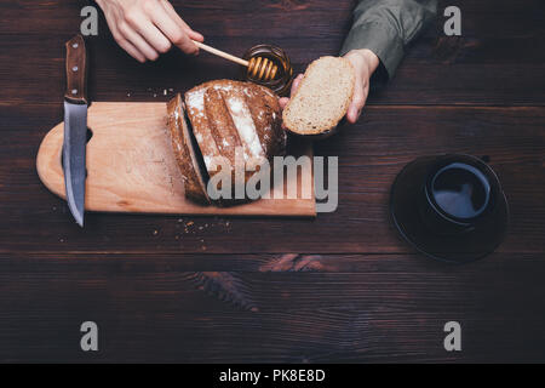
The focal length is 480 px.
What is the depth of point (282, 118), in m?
0.561
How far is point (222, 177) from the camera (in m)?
0.545
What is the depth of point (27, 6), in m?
0.643
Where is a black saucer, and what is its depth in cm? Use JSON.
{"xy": [435, 237], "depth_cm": 58.7}
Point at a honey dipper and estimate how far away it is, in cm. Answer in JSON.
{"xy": [252, 64], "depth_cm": 59.6}
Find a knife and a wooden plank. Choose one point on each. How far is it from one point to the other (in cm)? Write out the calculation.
Knife: pixel (75, 127), depth ~ 59.8 cm
Wooden plank: pixel (148, 167), depth ~ 60.9 cm
Gap across the image ~ 10.1 cm
Depth gap = 60.9 - 59.8 = 1.1 cm
Distance = sqrt(gap across the image**2 + depth gap**2) = sqrt(10.1**2 + 1.1**2) = 10.2 cm
